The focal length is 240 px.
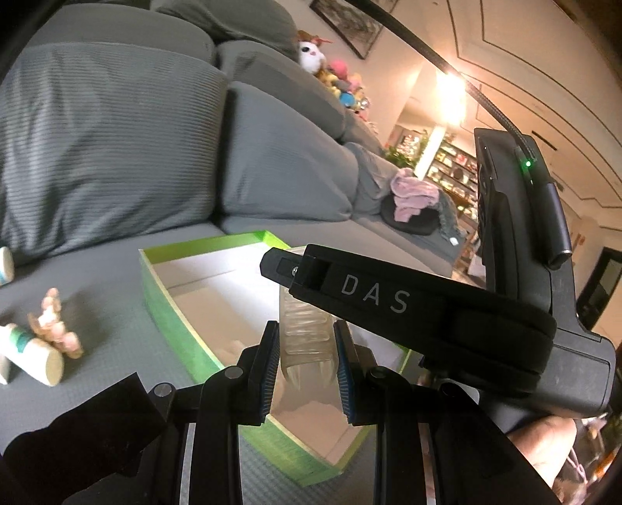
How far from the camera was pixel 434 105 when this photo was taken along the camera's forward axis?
297.7cm

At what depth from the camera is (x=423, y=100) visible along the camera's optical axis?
2.96 meters

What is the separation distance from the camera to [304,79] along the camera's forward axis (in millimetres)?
675

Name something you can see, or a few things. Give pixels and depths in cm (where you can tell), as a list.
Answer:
- black tool marked DAS (389, 299): 5.3 cm
- clear ribbed plastic container (305, 334)
- small tan figurine (55, 323)
- white tube (35, 354)

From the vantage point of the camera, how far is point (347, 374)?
0.08 metres

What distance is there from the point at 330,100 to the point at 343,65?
0.37 m

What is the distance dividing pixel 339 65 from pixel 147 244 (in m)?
1.22

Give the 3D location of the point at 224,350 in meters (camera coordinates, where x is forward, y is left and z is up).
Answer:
(0.226, 0.085, -0.087)

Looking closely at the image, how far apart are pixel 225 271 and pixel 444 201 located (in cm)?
136.3

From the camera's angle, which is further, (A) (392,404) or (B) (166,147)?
(B) (166,147)

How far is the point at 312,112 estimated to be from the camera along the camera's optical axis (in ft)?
2.53

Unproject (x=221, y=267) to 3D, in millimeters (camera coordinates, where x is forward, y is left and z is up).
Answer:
(329, 125, -3)

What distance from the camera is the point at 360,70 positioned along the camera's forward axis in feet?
3.52

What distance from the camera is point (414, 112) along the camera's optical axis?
334.6 cm

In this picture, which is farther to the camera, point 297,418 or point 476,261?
point 476,261

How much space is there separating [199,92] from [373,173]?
0.98 meters

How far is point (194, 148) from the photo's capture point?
0.36m
